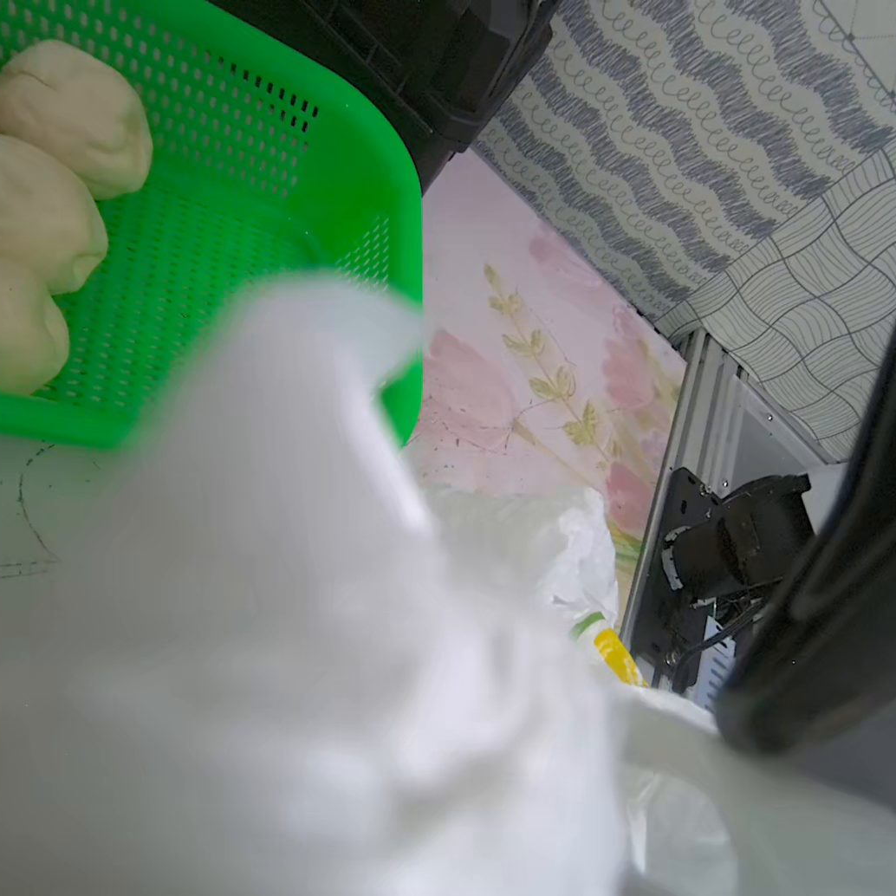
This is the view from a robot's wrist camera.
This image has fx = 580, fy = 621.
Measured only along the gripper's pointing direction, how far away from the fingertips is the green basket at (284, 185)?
Roughly 40.7 cm.
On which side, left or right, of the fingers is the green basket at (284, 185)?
Left, as far as I can tell.
